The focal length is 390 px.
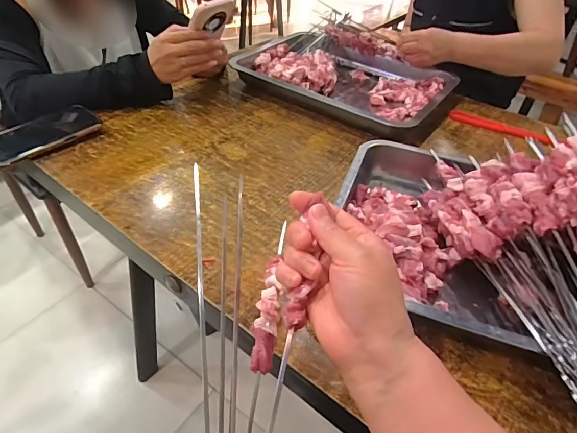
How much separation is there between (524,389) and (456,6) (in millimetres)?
900

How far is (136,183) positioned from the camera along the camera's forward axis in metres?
0.546

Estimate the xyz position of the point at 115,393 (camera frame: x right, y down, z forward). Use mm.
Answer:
(-477, 488, 1080)

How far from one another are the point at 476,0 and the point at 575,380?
2.897 ft

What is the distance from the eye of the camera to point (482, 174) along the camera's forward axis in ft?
1.556

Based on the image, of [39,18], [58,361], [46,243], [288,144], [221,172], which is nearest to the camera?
[221,172]

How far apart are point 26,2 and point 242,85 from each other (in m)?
0.414

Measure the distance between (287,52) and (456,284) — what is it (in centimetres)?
61.8

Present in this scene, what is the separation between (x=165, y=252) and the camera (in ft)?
1.484

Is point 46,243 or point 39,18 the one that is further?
point 46,243

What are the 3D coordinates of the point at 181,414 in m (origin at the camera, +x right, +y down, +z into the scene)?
(-0.276, 0.511, 1.014)

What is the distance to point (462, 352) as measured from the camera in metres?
0.381

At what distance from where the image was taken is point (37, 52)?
0.721 metres

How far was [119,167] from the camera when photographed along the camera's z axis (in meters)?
0.572

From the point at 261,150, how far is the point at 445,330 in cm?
37.3

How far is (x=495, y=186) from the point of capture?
1.479ft

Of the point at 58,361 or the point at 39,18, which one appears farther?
the point at 58,361

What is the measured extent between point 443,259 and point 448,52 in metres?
0.505

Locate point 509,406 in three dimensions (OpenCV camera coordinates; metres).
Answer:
(0.192, 0.165, 0.341)

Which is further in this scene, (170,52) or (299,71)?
(299,71)

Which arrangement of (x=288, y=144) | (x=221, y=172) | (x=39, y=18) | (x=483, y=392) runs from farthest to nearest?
(x=39, y=18), (x=288, y=144), (x=221, y=172), (x=483, y=392)

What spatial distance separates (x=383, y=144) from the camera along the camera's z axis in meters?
0.559

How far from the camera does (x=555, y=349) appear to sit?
1.085 ft
